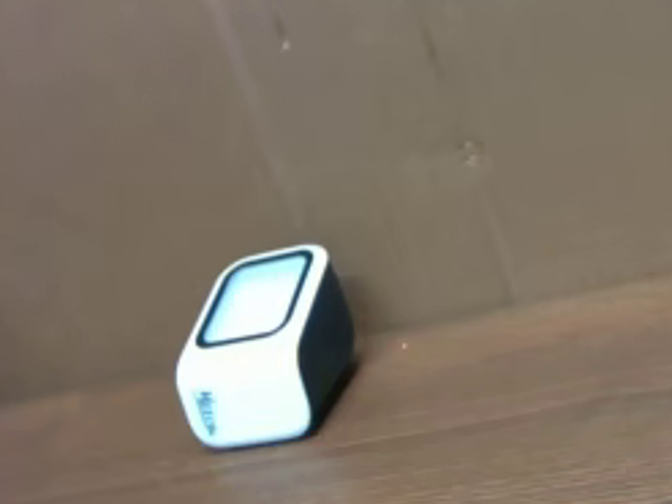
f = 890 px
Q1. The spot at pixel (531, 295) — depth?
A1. Depth: 63.8 cm.

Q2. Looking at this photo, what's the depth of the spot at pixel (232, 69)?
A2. Depth: 65.7 cm.

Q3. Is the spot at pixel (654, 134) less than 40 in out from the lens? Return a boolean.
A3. true

